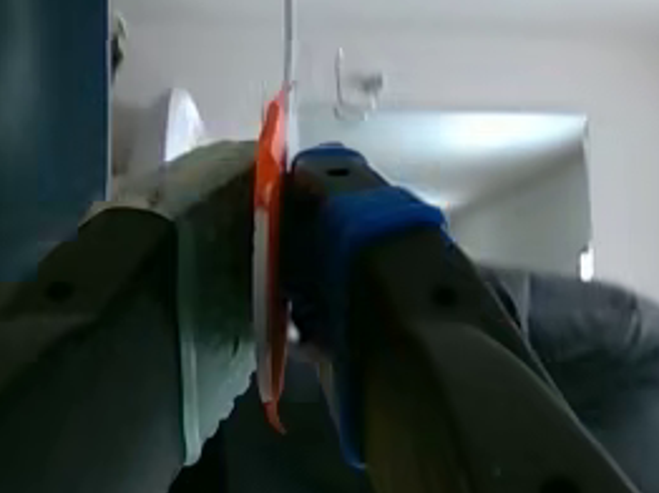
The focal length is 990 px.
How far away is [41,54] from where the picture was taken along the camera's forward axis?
58.5 centimetres

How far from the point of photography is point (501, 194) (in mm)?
3216

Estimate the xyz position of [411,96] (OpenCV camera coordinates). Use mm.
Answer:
(229, -421, 2731)

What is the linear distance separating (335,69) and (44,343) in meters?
2.694

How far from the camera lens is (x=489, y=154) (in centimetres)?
292.5

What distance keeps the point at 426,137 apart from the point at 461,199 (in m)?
0.464

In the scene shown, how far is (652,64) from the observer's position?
2.736 m

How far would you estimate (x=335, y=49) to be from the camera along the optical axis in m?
2.726

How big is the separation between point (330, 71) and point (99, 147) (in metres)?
2.136

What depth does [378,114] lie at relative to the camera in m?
2.726

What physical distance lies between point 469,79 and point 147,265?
2.711m

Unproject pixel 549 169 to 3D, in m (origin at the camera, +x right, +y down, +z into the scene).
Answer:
(0.671, -0.236, 2.973)

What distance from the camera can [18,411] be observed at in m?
0.074

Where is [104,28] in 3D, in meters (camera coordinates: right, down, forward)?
(-0.141, -0.137, 0.614)

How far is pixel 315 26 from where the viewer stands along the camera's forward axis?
271.6cm

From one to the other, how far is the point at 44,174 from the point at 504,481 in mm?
581

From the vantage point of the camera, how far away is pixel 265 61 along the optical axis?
2.731 m
